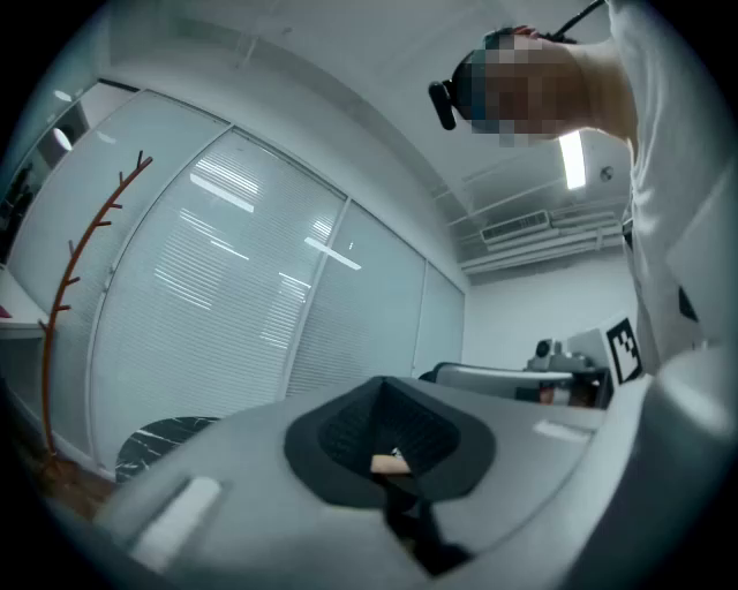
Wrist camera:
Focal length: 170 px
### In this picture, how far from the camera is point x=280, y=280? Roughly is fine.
approximately 0.98 m

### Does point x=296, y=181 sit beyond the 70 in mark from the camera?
no

